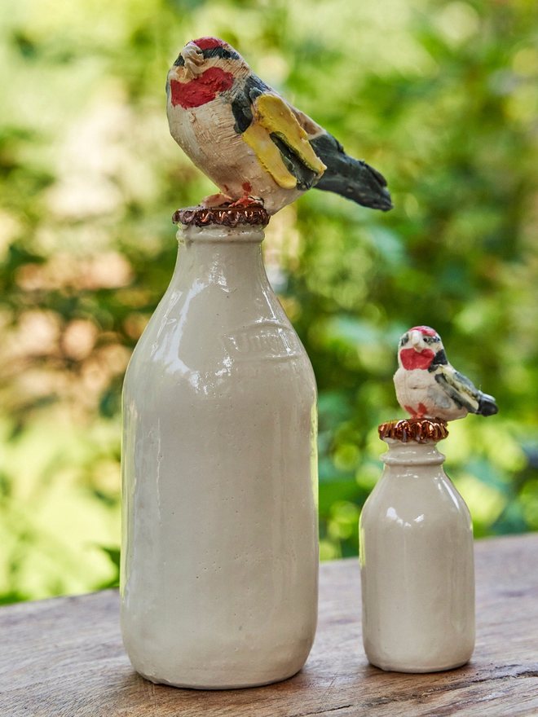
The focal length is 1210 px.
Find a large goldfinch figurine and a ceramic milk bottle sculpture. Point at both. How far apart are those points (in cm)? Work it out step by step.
Large goldfinch figurine: at (256, 135), depth ≈ 52.2 cm
Ceramic milk bottle sculpture: at (219, 471), depth ≈ 50.4 cm
Offset across the image ≈ 14.4 cm
Depth offset = 52.2 - 50.4 = 1.8 cm
Distance = √(offset across the image² + depth offset²) = √(14.4² + 1.8²) = 14.5 cm
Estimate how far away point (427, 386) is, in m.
0.535
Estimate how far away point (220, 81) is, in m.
0.517
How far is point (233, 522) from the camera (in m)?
0.505
